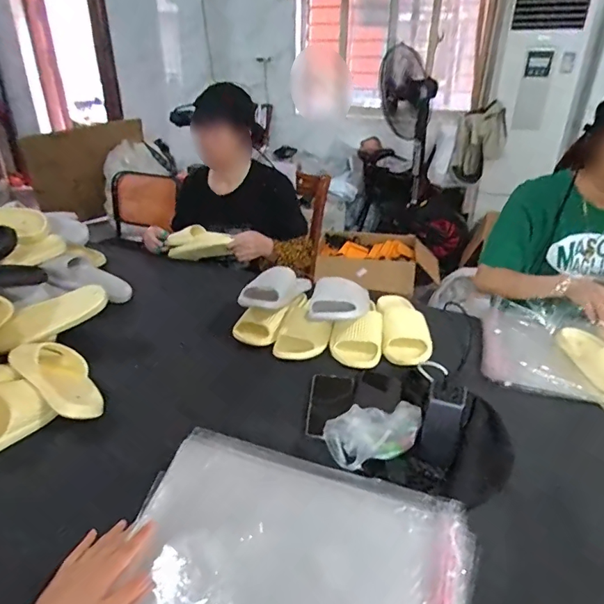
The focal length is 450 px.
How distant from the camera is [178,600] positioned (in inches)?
19.26

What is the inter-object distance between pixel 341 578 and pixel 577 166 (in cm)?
108.8

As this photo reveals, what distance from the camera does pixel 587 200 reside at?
1146 mm

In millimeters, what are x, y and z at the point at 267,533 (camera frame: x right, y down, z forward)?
(-41, 278, 540)

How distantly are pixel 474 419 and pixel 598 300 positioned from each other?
0.473 metres

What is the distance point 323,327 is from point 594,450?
1.758 feet

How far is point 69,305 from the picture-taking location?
94.4 centimetres

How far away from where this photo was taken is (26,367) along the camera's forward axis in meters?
0.819

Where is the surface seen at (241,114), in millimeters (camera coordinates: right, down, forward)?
(-191, -588, 1412)

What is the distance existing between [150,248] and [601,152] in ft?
4.075

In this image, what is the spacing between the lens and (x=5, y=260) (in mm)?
1014

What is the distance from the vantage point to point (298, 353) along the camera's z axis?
3.063 ft

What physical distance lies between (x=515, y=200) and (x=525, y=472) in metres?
0.740

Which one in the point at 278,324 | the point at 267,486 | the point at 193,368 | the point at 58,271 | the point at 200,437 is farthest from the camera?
the point at 58,271

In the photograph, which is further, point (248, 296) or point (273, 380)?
point (248, 296)

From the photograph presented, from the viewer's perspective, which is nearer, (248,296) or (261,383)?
(261,383)

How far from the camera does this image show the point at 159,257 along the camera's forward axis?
1430mm

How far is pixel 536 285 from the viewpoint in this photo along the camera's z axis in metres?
1.034

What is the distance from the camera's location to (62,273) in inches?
43.82

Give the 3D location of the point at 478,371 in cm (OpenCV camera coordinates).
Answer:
(34.9, 13.9, 89.1)

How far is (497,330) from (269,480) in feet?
2.086

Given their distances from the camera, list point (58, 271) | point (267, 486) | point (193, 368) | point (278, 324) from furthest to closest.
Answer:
point (58, 271), point (278, 324), point (193, 368), point (267, 486)

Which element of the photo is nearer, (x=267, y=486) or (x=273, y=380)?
(x=267, y=486)
